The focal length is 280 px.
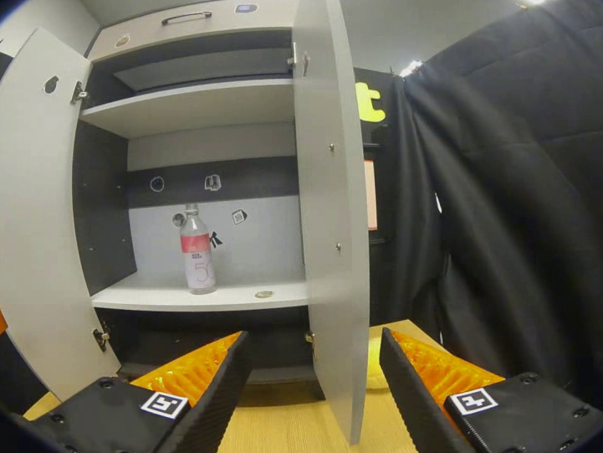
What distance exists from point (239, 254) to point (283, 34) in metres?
0.64

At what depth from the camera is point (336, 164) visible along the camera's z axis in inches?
8.69

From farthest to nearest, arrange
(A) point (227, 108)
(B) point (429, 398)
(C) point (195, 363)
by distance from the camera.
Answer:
(A) point (227, 108), (C) point (195, 363), (B) point (429, 398)

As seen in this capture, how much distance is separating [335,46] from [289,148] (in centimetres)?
56.0

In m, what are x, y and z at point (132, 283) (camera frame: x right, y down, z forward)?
(-0.434, 0.165, 0.570)

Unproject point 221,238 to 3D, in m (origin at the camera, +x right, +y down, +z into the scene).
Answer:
(-0.226, 0.038, 0.725)

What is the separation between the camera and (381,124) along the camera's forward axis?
110.9cm

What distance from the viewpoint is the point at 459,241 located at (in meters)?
0.92

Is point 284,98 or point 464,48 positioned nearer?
point 284,98

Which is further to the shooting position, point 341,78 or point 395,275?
point 395,275

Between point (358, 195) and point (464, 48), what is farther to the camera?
point (464, 48)

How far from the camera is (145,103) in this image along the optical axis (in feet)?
1.38

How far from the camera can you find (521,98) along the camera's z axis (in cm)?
54.8

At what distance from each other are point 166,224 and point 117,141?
12.43 inches

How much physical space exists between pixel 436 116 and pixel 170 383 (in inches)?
49.81

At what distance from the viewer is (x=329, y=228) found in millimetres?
265

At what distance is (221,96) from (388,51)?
1287mm

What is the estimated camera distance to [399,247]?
1.05 metres

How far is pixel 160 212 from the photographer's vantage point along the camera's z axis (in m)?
0.69

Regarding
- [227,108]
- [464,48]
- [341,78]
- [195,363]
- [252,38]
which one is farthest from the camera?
[464,48]

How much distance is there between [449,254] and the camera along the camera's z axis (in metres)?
1.01

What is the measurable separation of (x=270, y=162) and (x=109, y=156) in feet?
1.52

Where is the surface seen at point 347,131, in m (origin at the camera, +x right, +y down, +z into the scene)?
(0.035, -0.082, 0.190)
